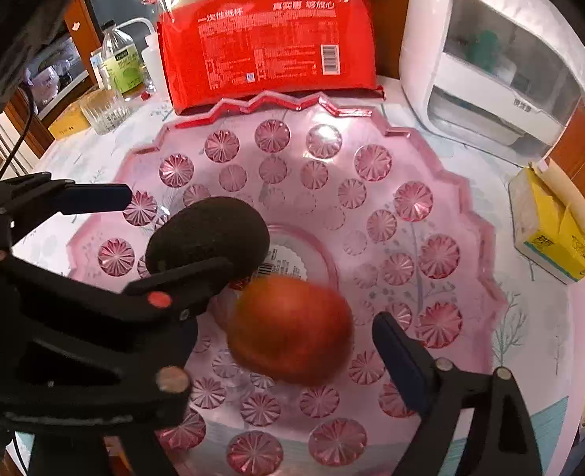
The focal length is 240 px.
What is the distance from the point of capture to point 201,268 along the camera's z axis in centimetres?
8.9

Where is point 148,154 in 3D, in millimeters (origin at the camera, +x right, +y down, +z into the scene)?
(-116, -69, 161)

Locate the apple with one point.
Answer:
[292,327]

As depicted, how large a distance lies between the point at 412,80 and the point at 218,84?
248 millimetres

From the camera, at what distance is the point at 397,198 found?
0.530 ft

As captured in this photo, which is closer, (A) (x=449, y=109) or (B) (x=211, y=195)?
(B) (x=211, y=195)

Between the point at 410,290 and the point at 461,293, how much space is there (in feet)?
0.115

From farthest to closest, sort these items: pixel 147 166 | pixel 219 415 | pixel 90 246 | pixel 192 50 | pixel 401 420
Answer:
pixel 192 50
pixel 147 166
pixel 90 246
pixel 219 415
pixel 401 420

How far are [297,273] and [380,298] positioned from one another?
0.204 feet

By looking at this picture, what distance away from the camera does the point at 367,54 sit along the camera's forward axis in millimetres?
237

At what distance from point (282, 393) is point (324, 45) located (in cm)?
34.5

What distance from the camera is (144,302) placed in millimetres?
59

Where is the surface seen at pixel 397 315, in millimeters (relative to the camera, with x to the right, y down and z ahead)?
(66, 48, 135)

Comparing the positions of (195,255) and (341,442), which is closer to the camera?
(341,442)

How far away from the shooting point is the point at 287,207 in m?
0.196

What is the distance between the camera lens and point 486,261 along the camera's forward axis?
106 millimetres

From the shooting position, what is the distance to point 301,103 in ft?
0.574

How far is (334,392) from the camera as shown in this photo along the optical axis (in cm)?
11.5
